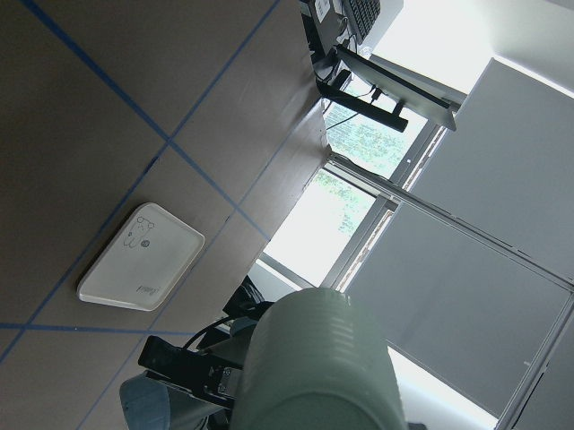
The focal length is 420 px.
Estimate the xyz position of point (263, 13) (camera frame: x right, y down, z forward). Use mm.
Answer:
(-45, -382, 782)

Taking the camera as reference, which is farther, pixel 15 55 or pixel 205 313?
pixel 205 313

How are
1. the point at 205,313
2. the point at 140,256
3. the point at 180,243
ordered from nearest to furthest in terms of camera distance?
the point at 140,256 < the point at 180,243 < the point at 205,313

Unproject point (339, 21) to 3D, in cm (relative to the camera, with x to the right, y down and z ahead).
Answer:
(14.9, -55.8, 118.4)

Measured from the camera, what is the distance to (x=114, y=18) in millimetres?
533

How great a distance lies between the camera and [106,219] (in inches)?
28.44

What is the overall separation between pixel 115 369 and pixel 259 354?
1.043 metres

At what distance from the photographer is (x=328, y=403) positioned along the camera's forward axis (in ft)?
0.395

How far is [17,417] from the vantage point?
31.78 inches

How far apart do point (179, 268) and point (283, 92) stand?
501mm

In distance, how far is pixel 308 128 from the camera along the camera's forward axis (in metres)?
1.252

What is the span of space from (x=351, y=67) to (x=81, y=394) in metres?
1.081

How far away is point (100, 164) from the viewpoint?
644mm

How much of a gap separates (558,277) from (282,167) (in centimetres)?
91.9

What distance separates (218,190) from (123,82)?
1.392 ft

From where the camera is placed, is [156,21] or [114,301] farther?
[114,301]

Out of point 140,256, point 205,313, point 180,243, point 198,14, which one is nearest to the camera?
point 198,14

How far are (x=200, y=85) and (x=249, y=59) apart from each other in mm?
137

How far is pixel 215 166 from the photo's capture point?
92.6 cm

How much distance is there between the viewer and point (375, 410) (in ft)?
0.395

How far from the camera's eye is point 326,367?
0.127m

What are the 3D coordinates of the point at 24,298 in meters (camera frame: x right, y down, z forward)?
(-0.418, 0.131, 0.661)

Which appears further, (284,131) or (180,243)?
(284,131)
